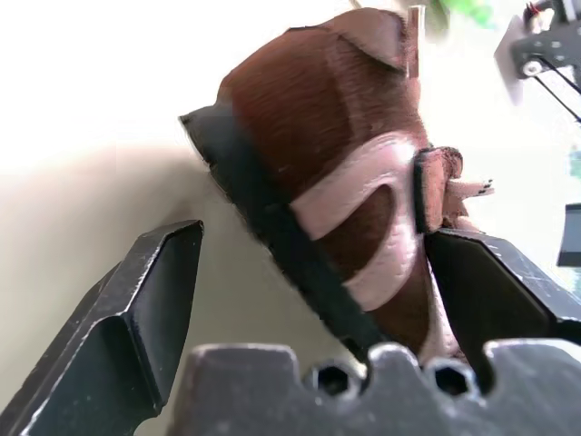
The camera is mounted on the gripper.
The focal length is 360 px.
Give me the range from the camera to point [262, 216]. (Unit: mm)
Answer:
About 87mm
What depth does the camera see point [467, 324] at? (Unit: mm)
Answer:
About 82mm
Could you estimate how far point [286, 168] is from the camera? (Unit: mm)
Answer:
About 84mm
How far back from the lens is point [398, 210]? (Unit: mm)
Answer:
About 88mm
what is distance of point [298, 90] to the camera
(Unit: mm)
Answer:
About 83mm
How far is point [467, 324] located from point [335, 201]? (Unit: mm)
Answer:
About 42mm
